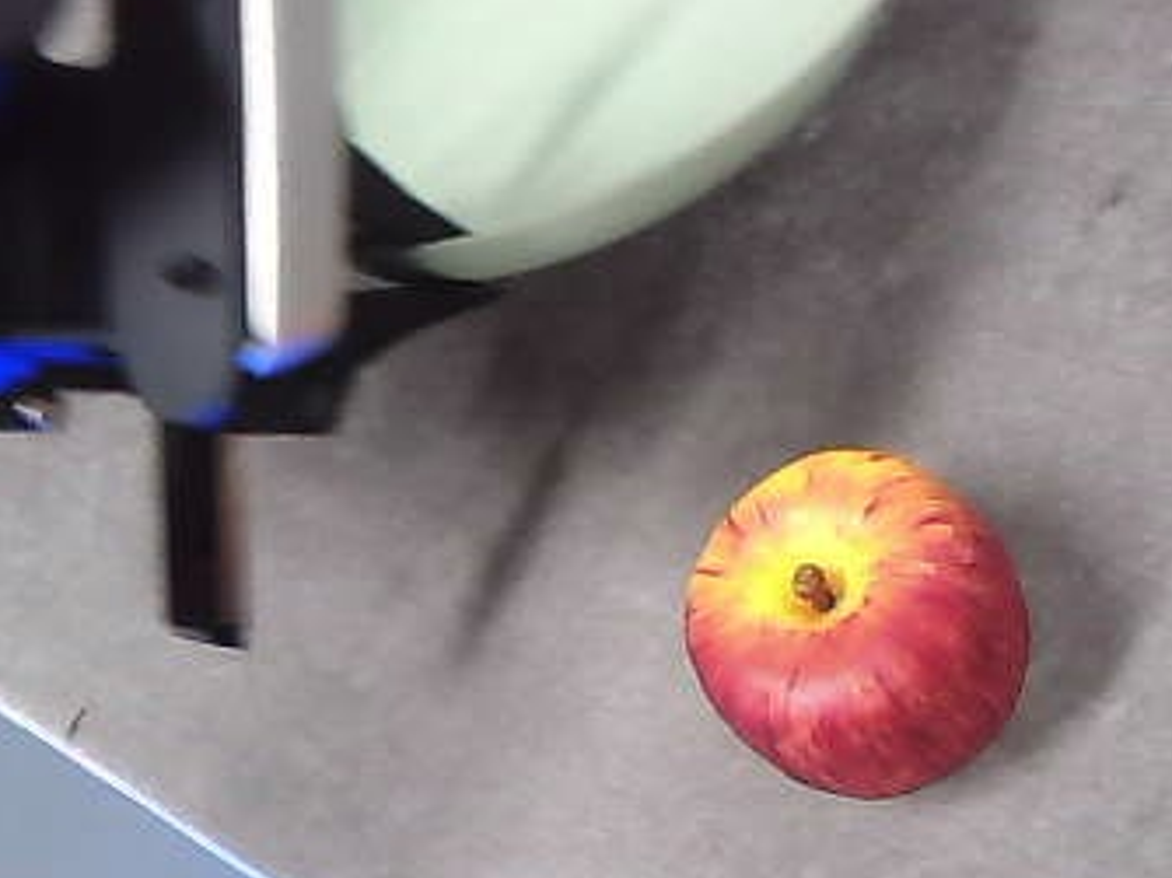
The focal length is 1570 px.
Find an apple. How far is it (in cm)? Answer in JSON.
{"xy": [858, 620], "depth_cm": 31.3}
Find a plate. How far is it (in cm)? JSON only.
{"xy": [645, 15], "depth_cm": 40.8}
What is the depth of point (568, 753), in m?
0.398
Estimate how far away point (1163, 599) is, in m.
0.355
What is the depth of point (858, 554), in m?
0.318
